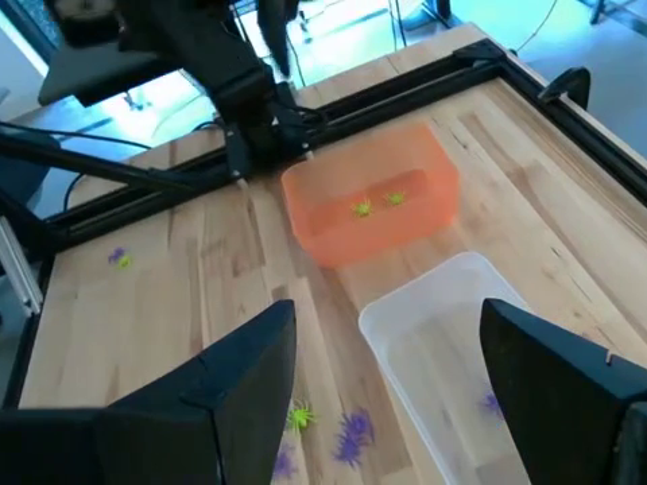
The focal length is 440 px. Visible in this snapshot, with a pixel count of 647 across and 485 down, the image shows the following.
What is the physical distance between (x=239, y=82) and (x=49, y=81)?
0.677 metres

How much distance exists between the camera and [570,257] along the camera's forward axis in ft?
1.375

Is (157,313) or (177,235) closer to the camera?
(157,313)

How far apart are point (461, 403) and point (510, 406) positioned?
0.310m

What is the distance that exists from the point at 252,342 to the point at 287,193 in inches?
17.45

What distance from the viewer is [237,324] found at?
0.497 meters

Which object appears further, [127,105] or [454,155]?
[127,105]

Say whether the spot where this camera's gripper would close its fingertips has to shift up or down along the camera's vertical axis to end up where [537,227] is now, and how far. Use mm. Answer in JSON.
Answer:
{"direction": "up", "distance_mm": 35}

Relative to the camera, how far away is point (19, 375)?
548 millimetres

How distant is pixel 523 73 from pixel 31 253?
75.7cm

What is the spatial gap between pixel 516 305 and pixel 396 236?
144mm

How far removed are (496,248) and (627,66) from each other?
193.3 cm

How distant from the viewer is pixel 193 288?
551mm

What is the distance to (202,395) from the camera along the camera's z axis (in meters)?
0.062

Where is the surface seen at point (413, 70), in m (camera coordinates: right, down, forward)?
(0.142, -0.272, 0.680)

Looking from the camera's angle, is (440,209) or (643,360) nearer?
(643,360)

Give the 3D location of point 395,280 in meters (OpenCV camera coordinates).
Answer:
(0.078, 0.041, 0.467)

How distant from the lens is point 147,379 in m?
0.487

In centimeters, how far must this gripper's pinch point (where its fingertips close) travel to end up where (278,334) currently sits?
3.5

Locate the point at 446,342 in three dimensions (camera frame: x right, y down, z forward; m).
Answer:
(0.117, 0.095, 0.406)

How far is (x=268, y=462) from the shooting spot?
0.085 m

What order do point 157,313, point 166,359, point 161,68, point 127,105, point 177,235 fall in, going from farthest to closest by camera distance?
point 127,105
point 161,68
point 177,235
point 157,313
point 166,359

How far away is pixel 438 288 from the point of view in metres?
0.442

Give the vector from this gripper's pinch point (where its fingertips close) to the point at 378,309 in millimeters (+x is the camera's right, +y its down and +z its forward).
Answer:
(37, 48, 326)

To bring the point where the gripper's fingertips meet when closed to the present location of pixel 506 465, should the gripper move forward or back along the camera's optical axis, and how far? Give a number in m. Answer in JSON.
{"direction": "forward", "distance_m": 0.221}

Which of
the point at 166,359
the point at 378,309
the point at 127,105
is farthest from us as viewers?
the point at 127,105

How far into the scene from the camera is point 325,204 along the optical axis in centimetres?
57.2
